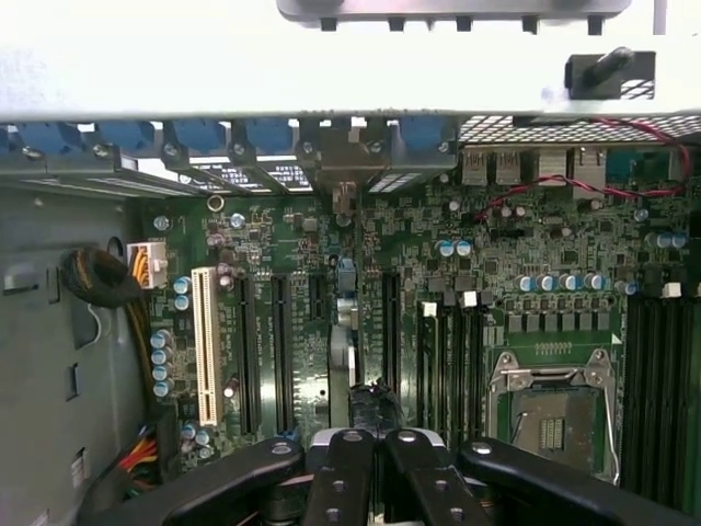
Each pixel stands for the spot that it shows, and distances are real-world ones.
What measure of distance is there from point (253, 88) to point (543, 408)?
9.59 inches

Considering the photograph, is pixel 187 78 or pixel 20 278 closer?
pixel 187 78

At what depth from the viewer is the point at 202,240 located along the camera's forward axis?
9.38 inches

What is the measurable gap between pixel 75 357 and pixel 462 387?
0.650 feet

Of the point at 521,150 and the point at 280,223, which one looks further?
the point at 280,223

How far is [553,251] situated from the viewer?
0.246 meters

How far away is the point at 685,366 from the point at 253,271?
260 millimetres

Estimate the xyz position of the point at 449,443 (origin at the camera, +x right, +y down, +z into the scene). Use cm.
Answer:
(5.9, 10.3, 25.2)

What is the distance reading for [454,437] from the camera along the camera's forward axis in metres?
0.252

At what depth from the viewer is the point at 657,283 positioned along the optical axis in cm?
23.9

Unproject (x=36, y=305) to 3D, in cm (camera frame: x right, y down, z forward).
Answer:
(-11.9, 1.4, 16.3)

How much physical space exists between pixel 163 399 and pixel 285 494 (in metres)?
0.175

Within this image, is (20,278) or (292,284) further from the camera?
(292,284)

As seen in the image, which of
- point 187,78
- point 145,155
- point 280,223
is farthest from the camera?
point 280,223

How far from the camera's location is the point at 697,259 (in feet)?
0.815

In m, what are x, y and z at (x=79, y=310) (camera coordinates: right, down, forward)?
(-0.120, 0.019, 0.190)

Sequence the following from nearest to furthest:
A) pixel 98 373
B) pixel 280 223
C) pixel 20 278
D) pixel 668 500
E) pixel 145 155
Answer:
1. pixel 145 155
2. pixel 20 278
3. pixel 98 373
4. pixel 280 223
5. pixel 668 500

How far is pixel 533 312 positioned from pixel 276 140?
0.627ft

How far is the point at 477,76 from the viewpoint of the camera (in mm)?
90

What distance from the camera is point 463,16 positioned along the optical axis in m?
0.252

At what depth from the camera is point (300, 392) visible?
0.248 m

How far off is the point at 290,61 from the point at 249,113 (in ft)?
0.044

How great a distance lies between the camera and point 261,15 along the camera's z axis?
250mm
